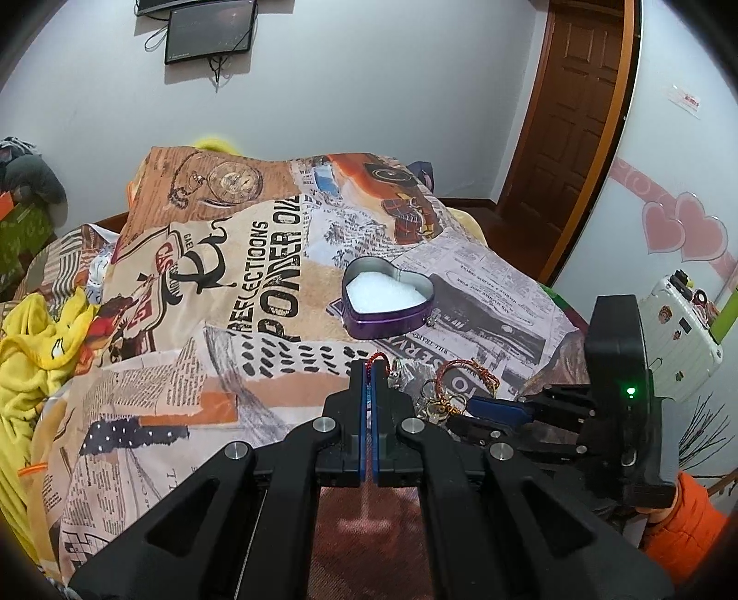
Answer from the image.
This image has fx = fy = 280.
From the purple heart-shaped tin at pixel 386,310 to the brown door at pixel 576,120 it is 2002 mm.
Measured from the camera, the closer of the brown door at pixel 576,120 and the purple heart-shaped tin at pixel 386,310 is the purple heart-shaped tin.
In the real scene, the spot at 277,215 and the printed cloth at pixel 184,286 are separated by 182 mm, point to point.
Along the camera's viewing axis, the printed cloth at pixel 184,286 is 257 mm out.
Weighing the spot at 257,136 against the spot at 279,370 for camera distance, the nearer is the spot at 279,370.
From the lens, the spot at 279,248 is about 350 mm away.
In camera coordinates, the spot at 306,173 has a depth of 734 mm.
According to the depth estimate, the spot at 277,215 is 389 mm from the camera.
